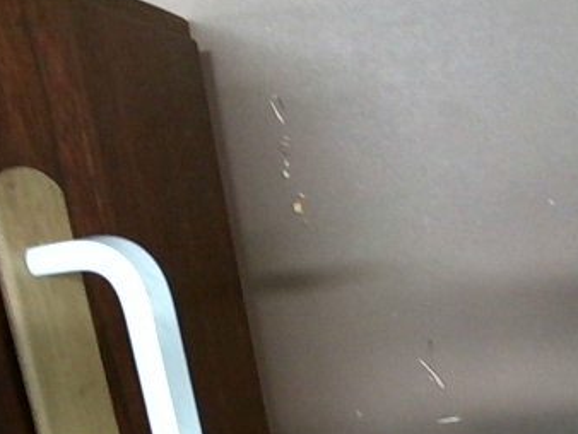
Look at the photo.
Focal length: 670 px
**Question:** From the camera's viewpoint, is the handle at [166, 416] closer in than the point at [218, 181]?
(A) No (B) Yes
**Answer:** B

